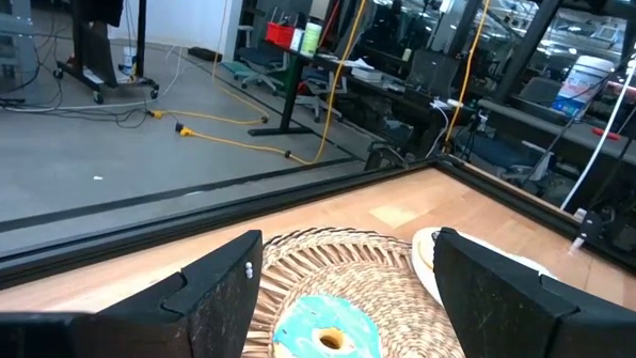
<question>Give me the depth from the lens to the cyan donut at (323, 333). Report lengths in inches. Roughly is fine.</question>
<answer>10 inches</answer>
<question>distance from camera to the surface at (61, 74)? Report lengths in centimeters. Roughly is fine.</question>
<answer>272 centimeters</answer>
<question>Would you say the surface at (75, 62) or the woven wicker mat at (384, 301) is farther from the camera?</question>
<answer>the surface at (75, 62)</answer>
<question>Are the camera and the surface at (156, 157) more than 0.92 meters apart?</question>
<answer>yes</answer>
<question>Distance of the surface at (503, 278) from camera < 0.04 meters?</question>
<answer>no</answer>
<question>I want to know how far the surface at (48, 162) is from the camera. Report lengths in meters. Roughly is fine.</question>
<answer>1.75 meters</answer>
